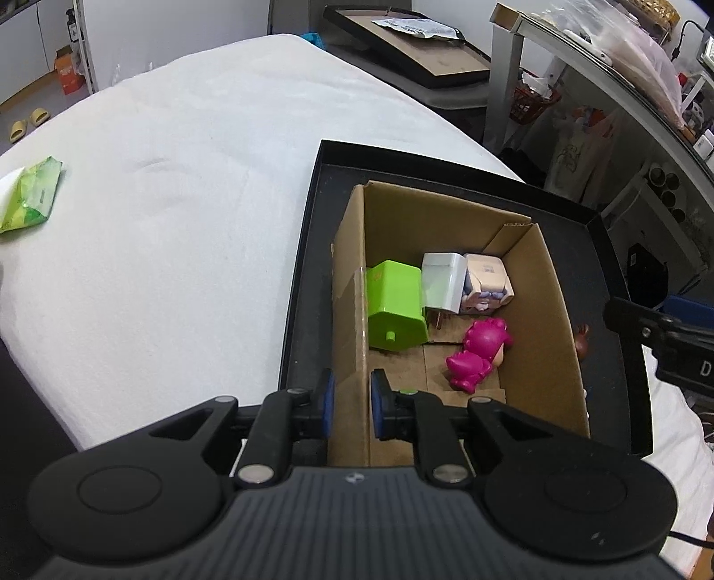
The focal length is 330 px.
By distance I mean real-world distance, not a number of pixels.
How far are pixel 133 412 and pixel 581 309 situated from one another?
1.592 ft

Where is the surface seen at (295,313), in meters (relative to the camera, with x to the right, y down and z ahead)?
(-0.049, 0.014, 0.278)

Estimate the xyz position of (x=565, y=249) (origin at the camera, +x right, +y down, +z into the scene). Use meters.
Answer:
(0.290, -0.066, 0.387)

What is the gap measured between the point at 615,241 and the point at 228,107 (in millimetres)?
951

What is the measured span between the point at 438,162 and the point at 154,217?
328 mm

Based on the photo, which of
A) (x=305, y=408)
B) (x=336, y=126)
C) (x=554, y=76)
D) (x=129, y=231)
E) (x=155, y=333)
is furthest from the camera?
(x=554, y=76)

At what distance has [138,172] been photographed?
327mm

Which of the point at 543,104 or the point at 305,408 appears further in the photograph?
the point at 543,104

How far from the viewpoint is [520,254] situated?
262 mm

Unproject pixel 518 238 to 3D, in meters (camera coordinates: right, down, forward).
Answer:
(0.143, -0.052, 0.262)

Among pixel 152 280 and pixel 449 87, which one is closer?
pixel 152 280

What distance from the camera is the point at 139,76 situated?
448 millimetres

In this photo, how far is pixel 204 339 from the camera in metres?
0.252

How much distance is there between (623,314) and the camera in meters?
0.133

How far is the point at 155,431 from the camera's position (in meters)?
0.071

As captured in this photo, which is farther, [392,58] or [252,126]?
[392,58]

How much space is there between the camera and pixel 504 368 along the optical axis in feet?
0.870

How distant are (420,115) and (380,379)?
1.577 feet

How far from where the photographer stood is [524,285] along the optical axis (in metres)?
0.255

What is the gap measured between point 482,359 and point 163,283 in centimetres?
28.4

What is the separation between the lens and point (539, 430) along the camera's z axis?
72mm

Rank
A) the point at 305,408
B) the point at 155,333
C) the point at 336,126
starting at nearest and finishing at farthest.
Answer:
the point at 305,408
the point at 155,333
the point at 336,126

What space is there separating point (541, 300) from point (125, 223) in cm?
40.6
